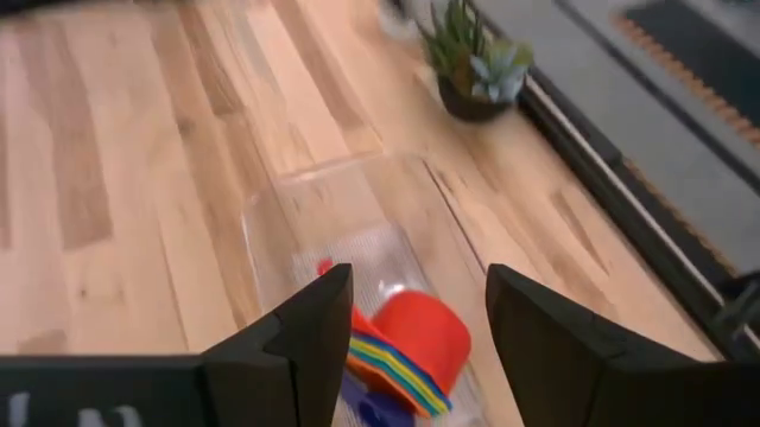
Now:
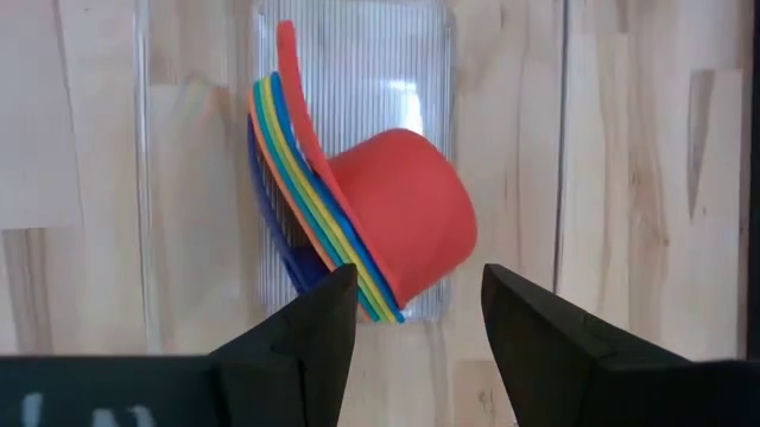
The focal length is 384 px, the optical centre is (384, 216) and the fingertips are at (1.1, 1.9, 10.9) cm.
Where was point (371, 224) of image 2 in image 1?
[405, 344]
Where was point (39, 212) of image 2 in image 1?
out of view
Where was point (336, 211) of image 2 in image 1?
[382, 345]
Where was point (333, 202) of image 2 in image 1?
[379, 342]
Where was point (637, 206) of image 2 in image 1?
[569, 282]
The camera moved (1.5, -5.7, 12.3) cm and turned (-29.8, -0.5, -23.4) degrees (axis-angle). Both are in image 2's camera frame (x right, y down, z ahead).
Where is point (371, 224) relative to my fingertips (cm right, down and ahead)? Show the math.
In image 1: (405, 344)
Lens distortion: small
Corrected for the turn = (405, 344) rotated by (29.8, 0.5, 23.4) degrees = (397, 143)
Parallax in y = 143 - 224 = -81 px
Pixels from centre = 143 - 216 = -73 px
Depth = (focal length * move down - pixels from centre * move ahead) / parallax = (384 * (-5.7) - (-73) * 12.3) / (-81) = (-2188.8 - (-897.9)) / (-81) = -1290.9 / (-81) = 15.9 cm
Right of the camera = (x - centre x) * depth / focal length = (371 - 384) * 15.9 / 384 = -0.5 cm
Down from the camera = (y - centre y) * depth / focal length = (224 - 216) * 15.9 / 384 = 0.3 cm
From the fingertips = (right, down, depth) - fingertips = (-0.5, 0.3, 15.9) - (1.1, 1.9, 10.9) = (-1.6, -1.6, 5.0) cm
Between the fingers? no
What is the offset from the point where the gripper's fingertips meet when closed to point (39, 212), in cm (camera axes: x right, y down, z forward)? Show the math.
In image 1: out of view, so can't triangulate
Estimated depth ≈ 22.1 cm
Right of the camera ≈ -20.1 cm
Down from the camera ≈ -0.2 cm
From the fingertips = (right, down, depth) - fingertips = (-20.1, -0.2, 22.1) - (1.1, 1.9, 10.9) = (-21.2, -2.1, 11.2) cm
Between the fingers? no
